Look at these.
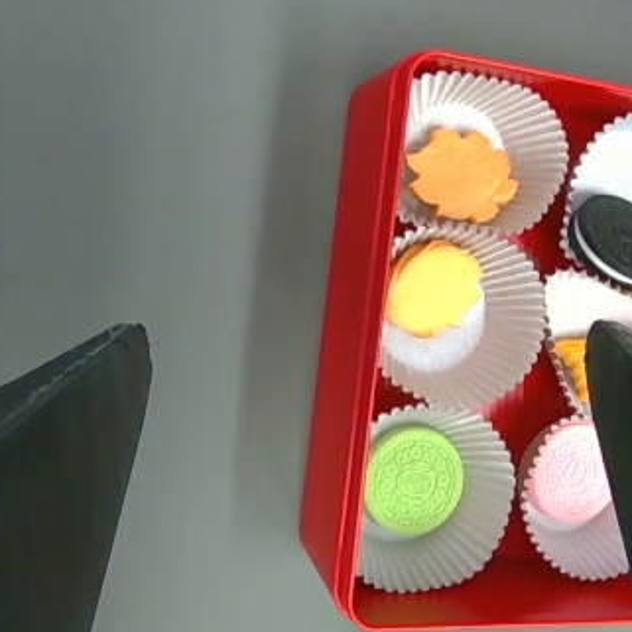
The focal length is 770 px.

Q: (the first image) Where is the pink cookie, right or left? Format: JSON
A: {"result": "right"}
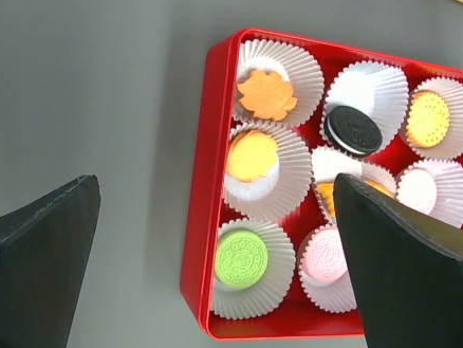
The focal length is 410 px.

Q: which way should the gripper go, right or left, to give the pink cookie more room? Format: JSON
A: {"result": "left"}
